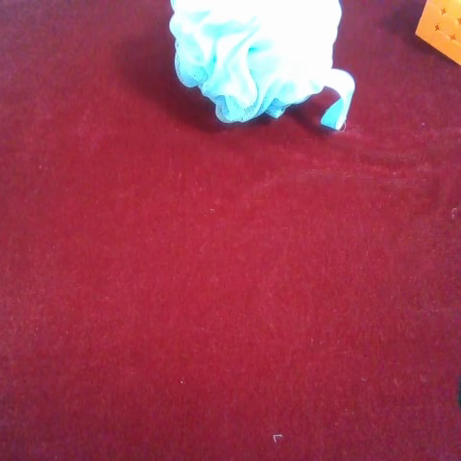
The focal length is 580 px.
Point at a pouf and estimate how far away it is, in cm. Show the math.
Position in the image: (256, 53)
Opposite edges: (175, 65), (331, 65)
Apparent size = 331 - 175 = 156 px
Real size ≈ 12.6 cm
Distance from the camera = focal length * real size / apparent size = 580 * 12.6 / 156 = 46.8 cm
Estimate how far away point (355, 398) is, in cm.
36.7
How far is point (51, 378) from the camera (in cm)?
37.1
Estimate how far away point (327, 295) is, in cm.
40.8
